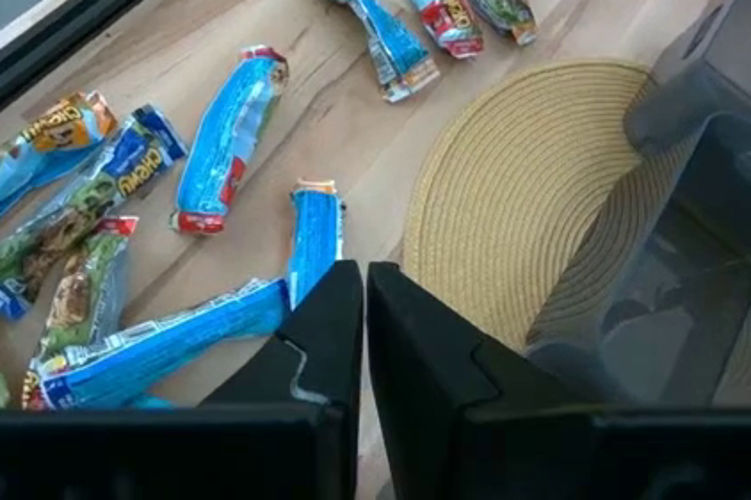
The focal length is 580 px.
Is it a move to the right to line the TCP up with the wrapper @ column 406, row 72? -> yes
What distance is the wrapper @ column 406, row 72 from the camera at? -> 15.2 inches
